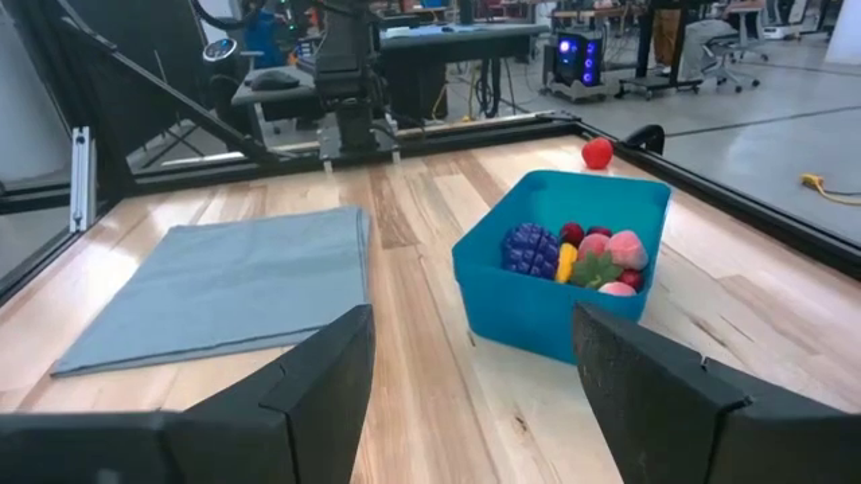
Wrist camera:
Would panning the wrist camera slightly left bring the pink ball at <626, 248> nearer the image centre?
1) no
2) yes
1
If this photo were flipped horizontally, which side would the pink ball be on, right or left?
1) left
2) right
1
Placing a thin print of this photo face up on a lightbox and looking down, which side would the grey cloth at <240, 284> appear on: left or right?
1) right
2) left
2
